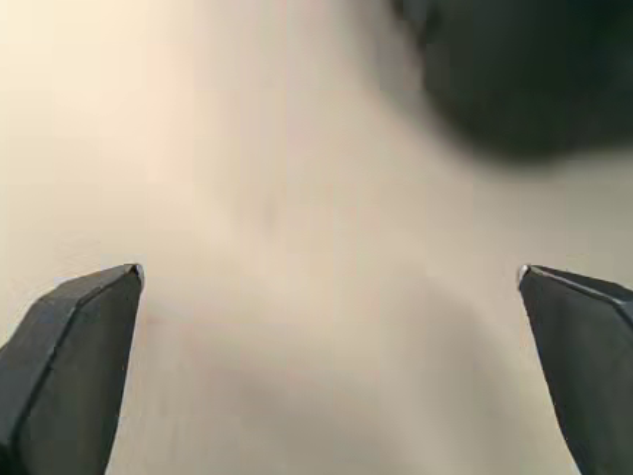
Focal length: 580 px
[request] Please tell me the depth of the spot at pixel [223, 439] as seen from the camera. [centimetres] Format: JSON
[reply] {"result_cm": 11.1}
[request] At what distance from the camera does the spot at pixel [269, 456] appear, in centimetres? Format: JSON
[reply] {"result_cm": 11.0}
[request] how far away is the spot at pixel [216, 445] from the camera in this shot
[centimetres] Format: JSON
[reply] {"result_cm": 11.0}
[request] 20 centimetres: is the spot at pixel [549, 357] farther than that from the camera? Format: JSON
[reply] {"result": false}
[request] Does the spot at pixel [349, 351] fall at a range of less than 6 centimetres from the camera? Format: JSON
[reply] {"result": false}
